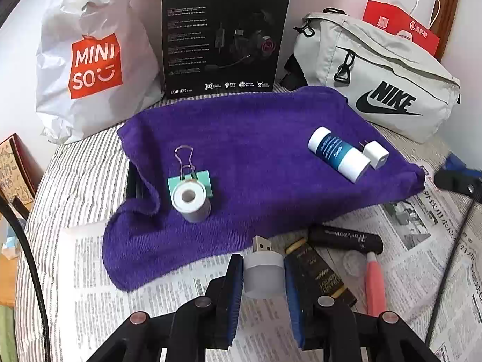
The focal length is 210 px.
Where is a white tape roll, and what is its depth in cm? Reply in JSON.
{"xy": [189, 199], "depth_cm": 17.3}
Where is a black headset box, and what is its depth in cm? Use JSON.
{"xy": [222, 25], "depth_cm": 25.1}
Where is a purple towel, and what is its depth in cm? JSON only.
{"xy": [270, 186], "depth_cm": 22.5}
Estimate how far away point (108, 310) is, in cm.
13.0
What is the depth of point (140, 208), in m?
0.159
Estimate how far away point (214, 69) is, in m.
0.317
